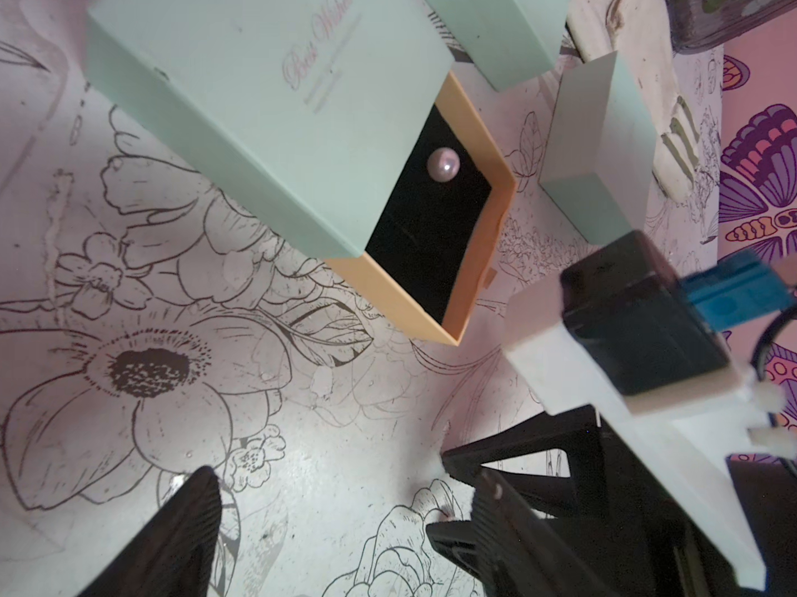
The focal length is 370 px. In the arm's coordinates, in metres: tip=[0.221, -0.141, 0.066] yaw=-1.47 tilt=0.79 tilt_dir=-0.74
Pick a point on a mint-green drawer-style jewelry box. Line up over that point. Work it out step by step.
Mint-green drawer-style jewelry box: at (272, 101)
Where the gripper would land: (254, 423)
Error right in the picture: about -0.011 m (measured parallel to the ground, though from here the point appears right of the landing spot)
Error up in the picture: about 0.099 m
Picture right, in the arm's axes = (cos(yaw), sin(yaw)) = (cos(-1.47), sin(-1.47)) = (0.101, -0.995)
Picture up, in the arm's axes = (-sin(yaw), cos(yaw)) = (0.995, 0.101)
Move = error right * picture right + error up * picture up = -0.011 * (0.101, -0.995) + 0.099 * (0.995, 0.101) = (0.097, 0.021) m
Goal = tip + move = (0.221, -0.141) + (0.097, 0.021) = (0.318, -0.120) m
Length of the move = sqrt(0.097^2 + 0.021^2) = 0.099 m
Lined up already (within 0.02 m)? 0.099 >= 0.02, so no
